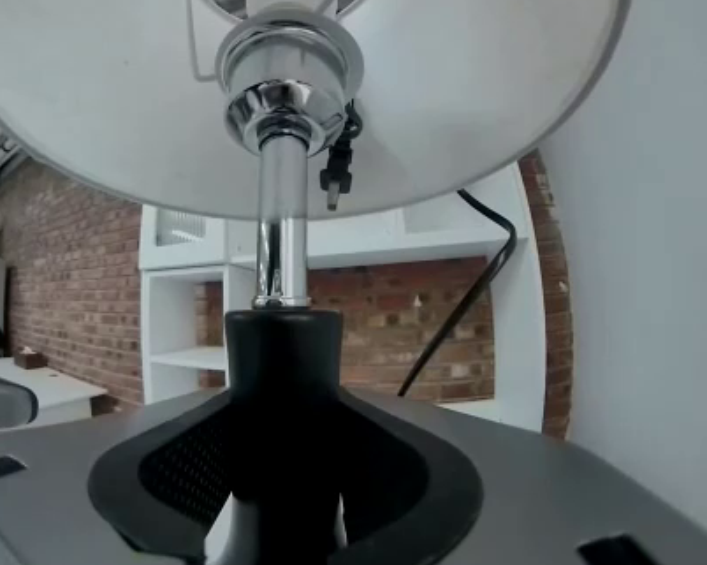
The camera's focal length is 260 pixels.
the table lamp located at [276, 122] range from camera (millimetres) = 84
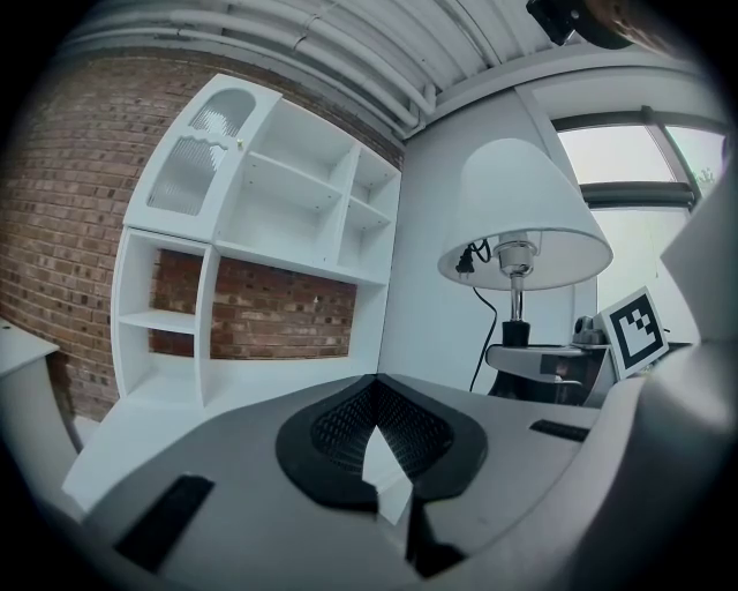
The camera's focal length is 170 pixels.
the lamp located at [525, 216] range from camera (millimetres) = 105
